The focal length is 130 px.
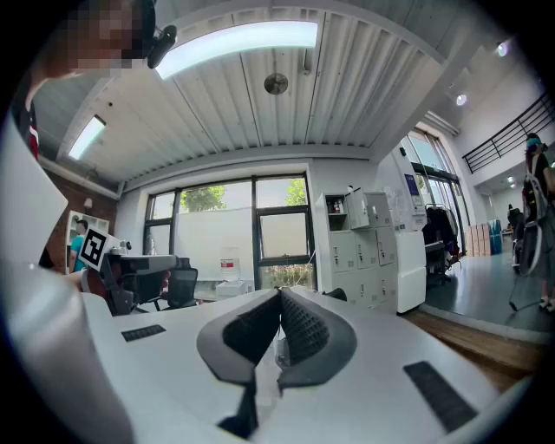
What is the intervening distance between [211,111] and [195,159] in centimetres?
111.5

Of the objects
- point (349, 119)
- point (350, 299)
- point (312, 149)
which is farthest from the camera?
point (312, 149)

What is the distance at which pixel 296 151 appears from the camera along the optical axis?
83.53 inches

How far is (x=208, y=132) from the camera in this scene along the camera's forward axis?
1.692 m

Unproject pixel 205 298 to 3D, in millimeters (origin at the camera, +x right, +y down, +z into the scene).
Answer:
(-1365, 1421, 2130)

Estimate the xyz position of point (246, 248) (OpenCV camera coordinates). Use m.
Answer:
(-0.550, 0.433, 2.272)

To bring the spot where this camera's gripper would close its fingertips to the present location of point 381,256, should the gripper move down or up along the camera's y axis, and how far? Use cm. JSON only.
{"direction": "down", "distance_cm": 35.0}

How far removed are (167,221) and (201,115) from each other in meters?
2.272

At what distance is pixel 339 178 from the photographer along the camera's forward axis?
2.155 metres

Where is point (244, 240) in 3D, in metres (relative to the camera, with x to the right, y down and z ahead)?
(-0.585, 0.298, 2.296)

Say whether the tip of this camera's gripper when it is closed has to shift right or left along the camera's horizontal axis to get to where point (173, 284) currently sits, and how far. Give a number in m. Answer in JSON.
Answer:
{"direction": "left", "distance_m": 1.546}

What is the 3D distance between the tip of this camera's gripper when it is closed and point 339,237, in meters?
1.517

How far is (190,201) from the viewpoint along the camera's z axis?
2501 mm

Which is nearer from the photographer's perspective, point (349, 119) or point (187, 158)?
point (349, 119)

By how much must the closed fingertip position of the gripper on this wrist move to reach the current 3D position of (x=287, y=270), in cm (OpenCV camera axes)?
(17.7, 78.5, 216.1)

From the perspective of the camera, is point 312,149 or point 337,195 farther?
point 312,149

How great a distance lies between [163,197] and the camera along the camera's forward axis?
259.6cm

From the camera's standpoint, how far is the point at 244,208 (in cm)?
240.8

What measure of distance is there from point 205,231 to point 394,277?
10.270 ft

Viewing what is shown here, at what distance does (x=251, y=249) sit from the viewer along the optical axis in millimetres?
2268

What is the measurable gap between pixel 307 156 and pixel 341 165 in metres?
0.666

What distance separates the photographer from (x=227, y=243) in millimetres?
2299

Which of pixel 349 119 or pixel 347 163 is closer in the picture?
pixel 349 119

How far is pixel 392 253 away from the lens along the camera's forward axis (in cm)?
137.5

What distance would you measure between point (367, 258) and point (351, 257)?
0.218 meters

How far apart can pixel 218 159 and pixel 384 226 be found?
9.262ft

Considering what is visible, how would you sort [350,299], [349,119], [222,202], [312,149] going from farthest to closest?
[222,202], [312,149], [349,119], [350,299]
